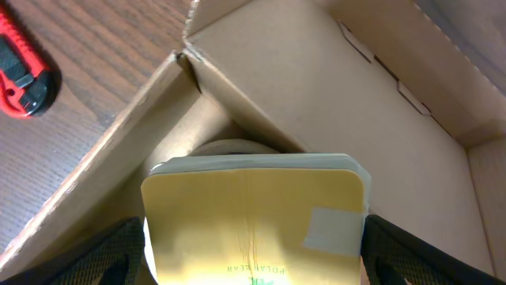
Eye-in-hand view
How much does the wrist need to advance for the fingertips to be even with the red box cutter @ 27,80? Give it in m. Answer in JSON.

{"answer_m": 0.095}

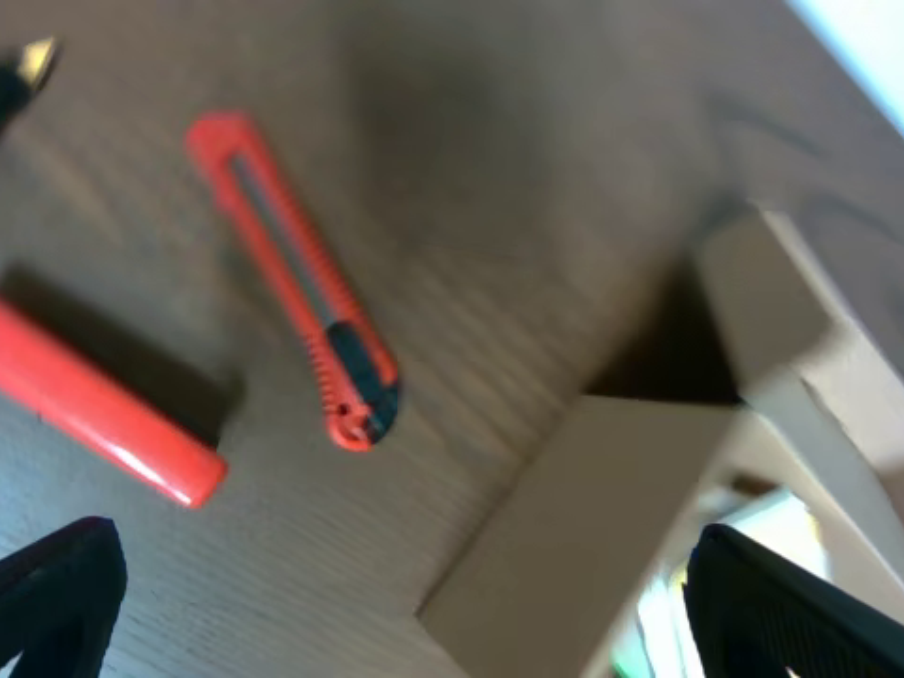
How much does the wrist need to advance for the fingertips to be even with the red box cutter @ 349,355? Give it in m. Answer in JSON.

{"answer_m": 0.155}

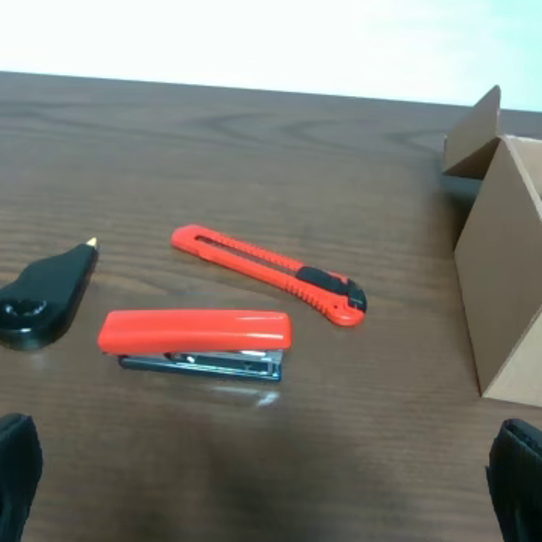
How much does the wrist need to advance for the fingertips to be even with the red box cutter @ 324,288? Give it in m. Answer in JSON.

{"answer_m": 0.212}

